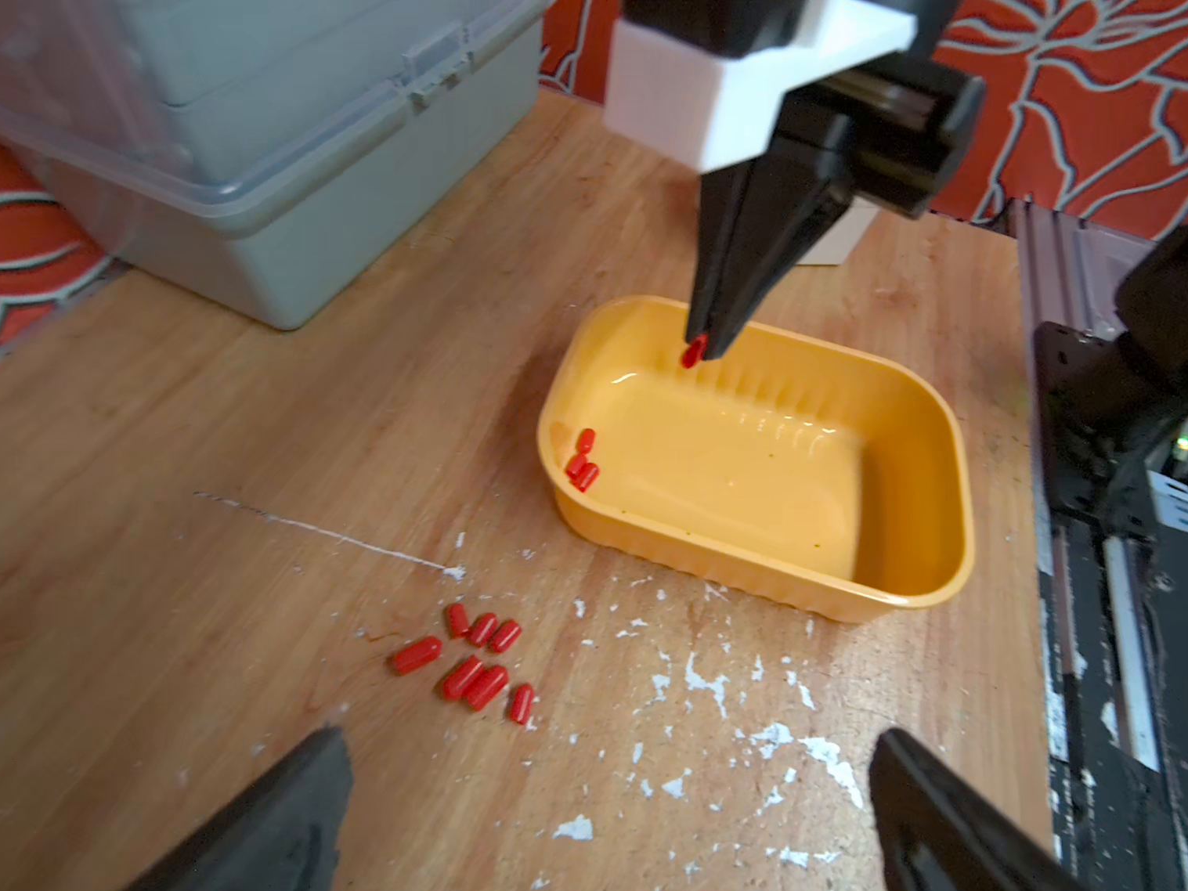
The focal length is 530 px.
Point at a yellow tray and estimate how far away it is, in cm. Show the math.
Position in the image: (784, 481)
Endpoints: (726, 584), (804, 337)
Size in the image = sqrt((804 - 726)**2 + (584 - 337)**2) = 259 px
Real size ~ 16.8 cm
Depth = focal length * real size / size in the image = 530 * 16.8 / 259 = 34.4 cm
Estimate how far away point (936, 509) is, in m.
0.312
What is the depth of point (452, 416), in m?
0.376
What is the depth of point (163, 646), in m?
0.279
